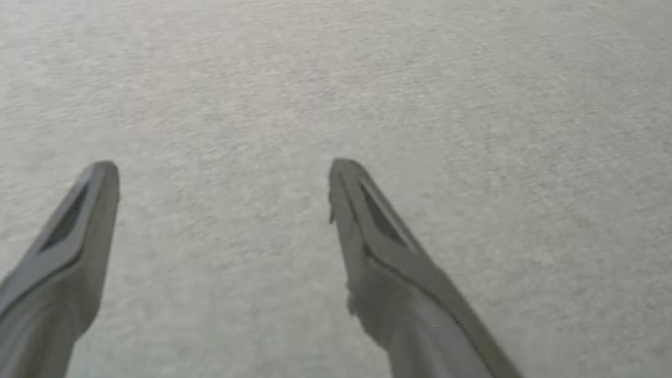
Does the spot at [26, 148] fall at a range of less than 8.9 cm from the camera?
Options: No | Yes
No
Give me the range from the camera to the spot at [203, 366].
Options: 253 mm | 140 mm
140 mm
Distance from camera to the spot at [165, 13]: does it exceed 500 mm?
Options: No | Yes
No
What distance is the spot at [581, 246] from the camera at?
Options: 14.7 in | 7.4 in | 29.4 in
7.4 in
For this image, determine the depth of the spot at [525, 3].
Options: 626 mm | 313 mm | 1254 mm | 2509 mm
313 mm
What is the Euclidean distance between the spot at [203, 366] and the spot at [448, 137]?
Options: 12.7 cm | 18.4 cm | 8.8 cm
12.7 cm
